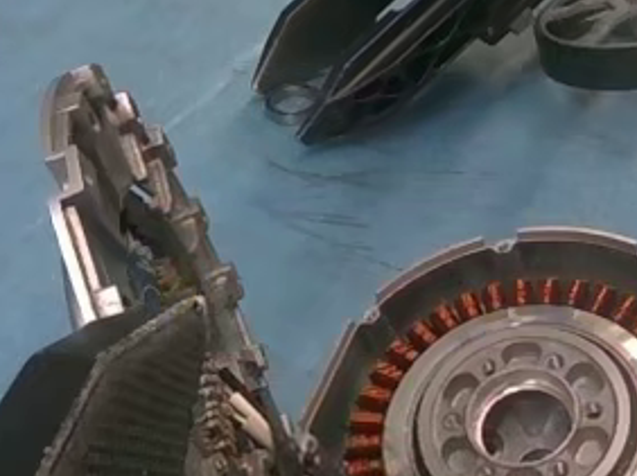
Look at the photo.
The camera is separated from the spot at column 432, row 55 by 0.28 meters.
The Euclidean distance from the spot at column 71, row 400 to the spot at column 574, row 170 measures 0.23 meters.
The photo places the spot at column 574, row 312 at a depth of 0.19 meters.
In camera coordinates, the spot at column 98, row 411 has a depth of 0.08 meters.
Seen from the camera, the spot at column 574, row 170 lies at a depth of 0.28 meters.
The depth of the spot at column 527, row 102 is 0.30 meters.
